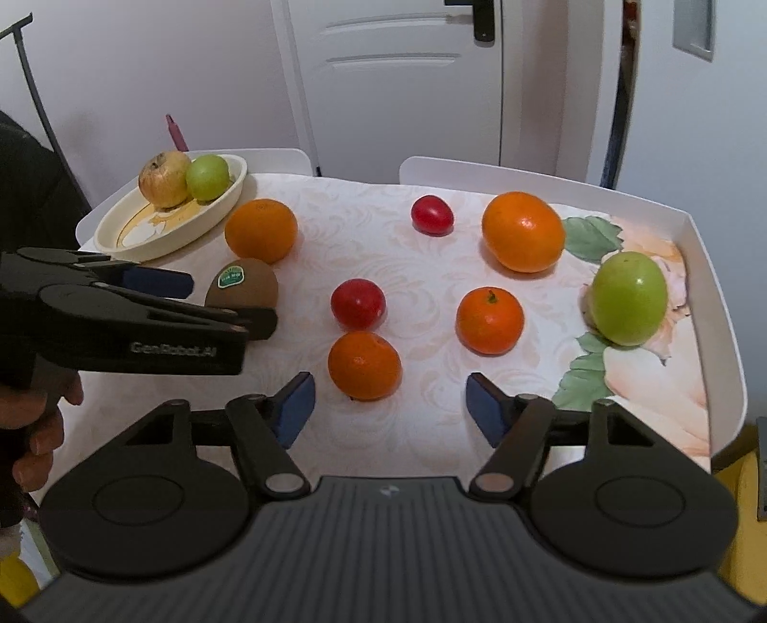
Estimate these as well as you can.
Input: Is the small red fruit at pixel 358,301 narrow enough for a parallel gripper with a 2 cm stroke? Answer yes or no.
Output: no
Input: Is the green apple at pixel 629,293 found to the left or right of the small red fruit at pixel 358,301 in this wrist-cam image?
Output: right
